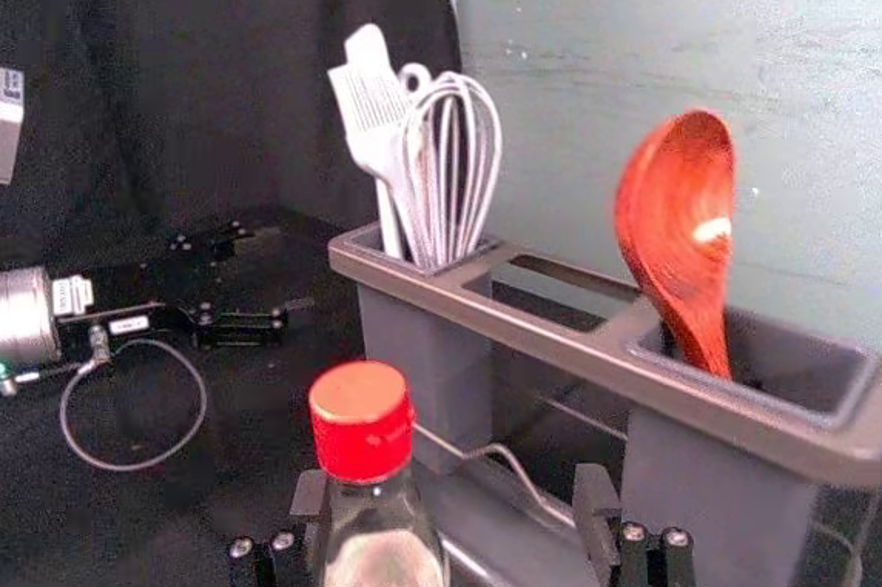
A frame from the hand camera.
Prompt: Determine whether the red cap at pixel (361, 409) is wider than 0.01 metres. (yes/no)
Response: yes

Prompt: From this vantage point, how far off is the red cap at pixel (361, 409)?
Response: roughly 0.171 metres

